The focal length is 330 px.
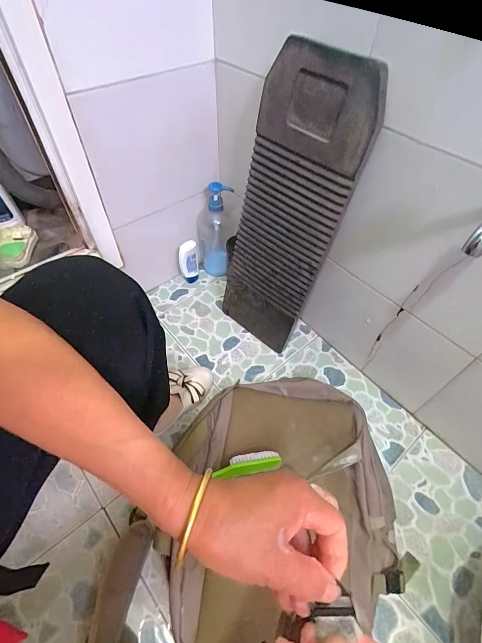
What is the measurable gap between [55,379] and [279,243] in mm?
497

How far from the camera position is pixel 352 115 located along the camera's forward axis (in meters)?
0.441

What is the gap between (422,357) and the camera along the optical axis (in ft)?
1.998

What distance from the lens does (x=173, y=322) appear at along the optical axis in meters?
0.840

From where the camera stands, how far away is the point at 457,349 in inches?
21.29

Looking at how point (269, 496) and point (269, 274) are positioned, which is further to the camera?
point (269, 274)

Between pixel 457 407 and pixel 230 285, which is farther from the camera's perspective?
pixel 230 285

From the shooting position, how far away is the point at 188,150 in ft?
2.933

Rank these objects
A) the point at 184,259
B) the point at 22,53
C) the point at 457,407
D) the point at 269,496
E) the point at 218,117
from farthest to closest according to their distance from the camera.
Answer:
the point at 184,259, the point at 218,117, the point at 457,407, the point at 22,53, the point at 269,496

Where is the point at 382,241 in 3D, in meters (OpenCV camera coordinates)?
(0.240, -0.134, 0.561)

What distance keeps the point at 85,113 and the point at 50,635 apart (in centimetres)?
88.6

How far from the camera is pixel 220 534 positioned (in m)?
0.194

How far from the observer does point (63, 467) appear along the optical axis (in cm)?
62.6

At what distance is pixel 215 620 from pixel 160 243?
0.720 m

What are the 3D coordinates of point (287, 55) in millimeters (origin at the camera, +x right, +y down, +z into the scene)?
(63, -356, 444)

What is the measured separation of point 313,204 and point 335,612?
50.7cm

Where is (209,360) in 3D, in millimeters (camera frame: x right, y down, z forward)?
(-75, 93, 781)

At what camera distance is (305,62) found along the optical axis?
439mm

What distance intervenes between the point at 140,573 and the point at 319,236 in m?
0.628

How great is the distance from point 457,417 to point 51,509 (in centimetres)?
76.5

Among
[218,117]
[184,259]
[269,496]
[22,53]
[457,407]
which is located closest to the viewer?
[269,496]

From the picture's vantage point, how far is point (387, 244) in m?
0.555
